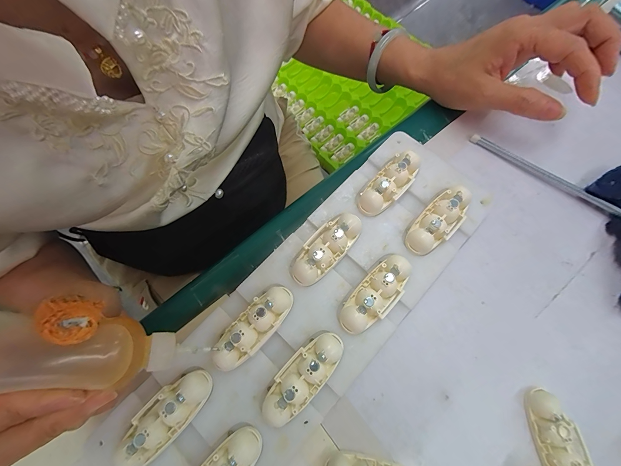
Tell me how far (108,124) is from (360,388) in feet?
0.85

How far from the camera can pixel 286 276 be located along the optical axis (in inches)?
8.13

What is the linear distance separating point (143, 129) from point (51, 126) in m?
0.06

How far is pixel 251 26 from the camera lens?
0.24 m

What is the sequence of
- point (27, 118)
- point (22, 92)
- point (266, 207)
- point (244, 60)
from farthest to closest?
point (266, 207)
point (244, 60)
point (27, 118)
point (22, 92)

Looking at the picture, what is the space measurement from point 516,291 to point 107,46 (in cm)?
32.7

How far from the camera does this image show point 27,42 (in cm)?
13.3

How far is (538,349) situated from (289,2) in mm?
330

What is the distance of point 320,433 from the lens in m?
0.19

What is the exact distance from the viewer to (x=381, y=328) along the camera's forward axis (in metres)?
0.19

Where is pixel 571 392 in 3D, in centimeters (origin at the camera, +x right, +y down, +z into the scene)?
(18.2, 11.1, 19.9)

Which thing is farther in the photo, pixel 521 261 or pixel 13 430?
pixel 521 261

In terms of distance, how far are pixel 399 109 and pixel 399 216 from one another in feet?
1.74

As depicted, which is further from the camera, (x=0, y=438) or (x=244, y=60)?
(x=244, y=60)

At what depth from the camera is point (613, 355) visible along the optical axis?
20.6 centimetres

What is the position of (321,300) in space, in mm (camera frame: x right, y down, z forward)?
(8, 47, 201)

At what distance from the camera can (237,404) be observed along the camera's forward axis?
0.590ft

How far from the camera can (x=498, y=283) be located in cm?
22.2

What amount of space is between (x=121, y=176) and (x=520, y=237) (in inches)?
12.80

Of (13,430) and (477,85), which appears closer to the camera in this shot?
(13,430)

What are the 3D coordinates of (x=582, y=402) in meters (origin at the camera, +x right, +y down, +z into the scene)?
(0.187, 0.117, 0.198)

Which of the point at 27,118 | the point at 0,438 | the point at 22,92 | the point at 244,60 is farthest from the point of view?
the point at 244,60

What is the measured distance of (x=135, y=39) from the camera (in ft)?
0.55
